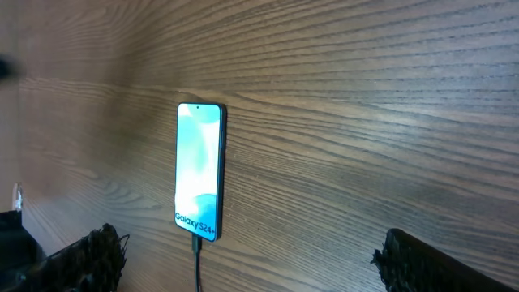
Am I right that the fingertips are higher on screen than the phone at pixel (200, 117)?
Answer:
no
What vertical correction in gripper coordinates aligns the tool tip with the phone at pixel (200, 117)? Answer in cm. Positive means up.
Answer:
-2.5
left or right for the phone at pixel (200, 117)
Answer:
left
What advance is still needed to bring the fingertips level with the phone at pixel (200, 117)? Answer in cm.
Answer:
21.3
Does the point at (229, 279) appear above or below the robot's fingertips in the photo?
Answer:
below
